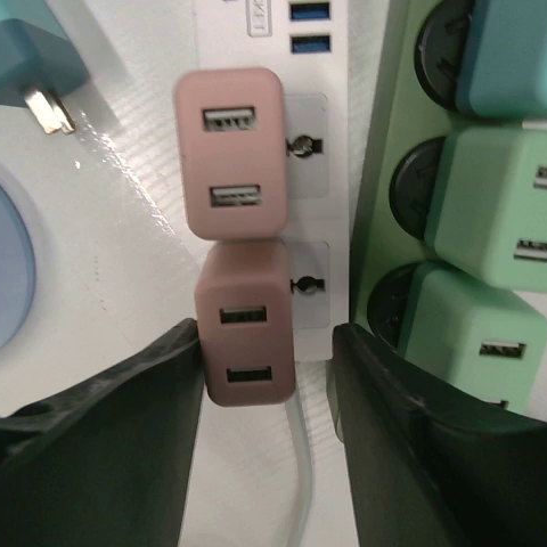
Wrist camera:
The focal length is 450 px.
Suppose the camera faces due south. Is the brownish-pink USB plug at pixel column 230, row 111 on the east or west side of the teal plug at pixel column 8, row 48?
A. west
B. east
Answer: A
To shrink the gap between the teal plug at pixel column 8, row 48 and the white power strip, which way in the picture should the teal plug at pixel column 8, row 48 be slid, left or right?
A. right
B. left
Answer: A
